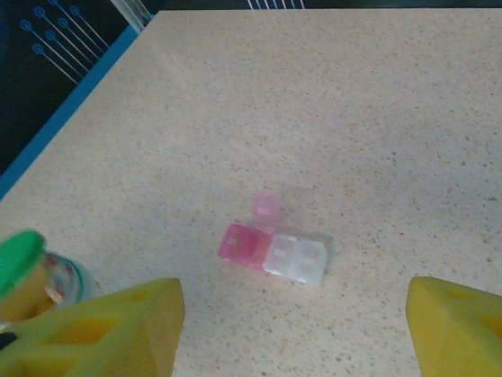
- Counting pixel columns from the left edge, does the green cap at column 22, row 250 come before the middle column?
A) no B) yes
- B
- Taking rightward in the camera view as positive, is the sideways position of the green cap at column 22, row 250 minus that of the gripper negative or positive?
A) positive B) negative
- B
